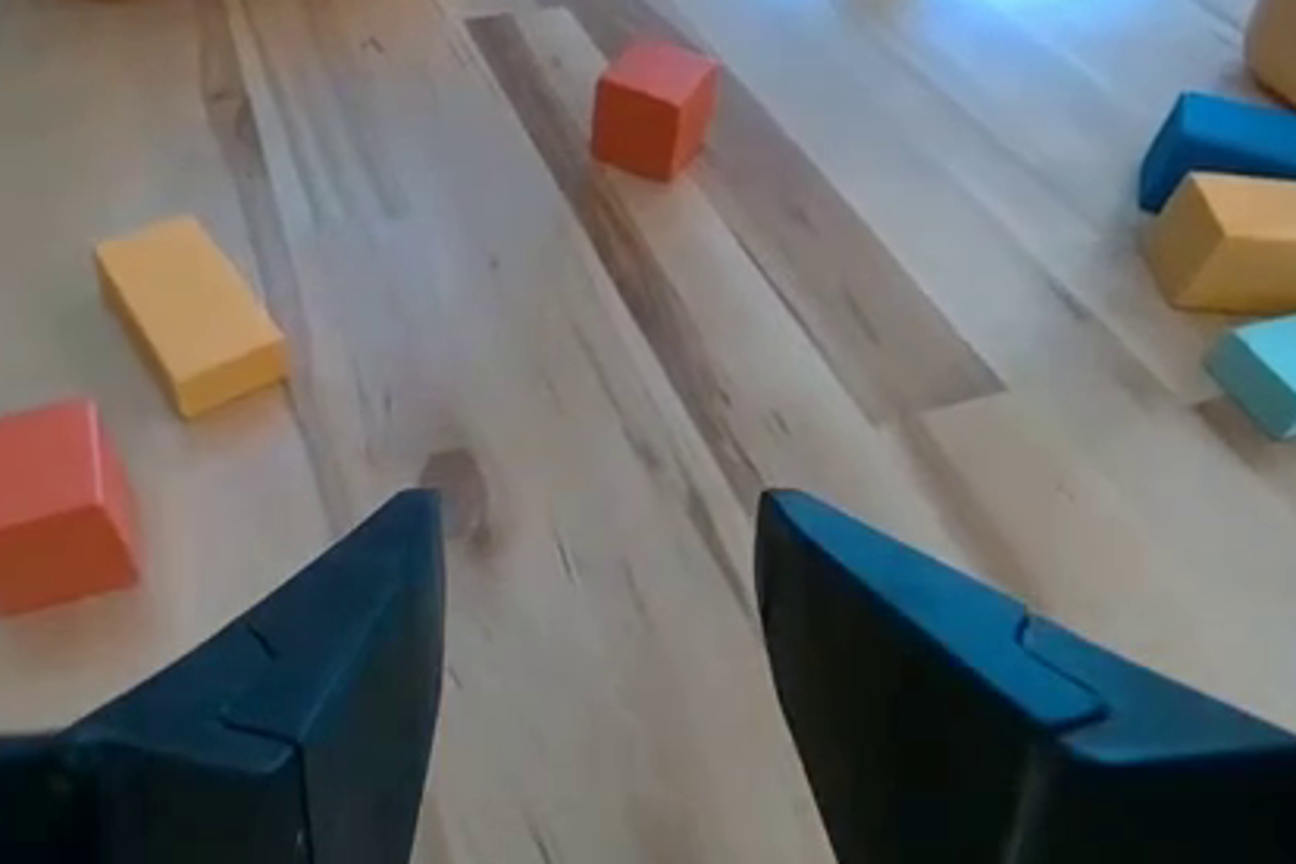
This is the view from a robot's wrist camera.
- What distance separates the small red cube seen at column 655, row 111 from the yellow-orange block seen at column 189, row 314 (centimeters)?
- 15.3 cm
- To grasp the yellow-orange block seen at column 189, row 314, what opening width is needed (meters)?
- 0.032 m
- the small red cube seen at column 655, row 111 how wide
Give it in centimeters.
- 3.9 cm
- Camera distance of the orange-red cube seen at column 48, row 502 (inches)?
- 7.9 in
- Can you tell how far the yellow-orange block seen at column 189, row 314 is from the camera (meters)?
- 0.261 m
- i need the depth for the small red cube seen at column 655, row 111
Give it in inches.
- 12.4 in
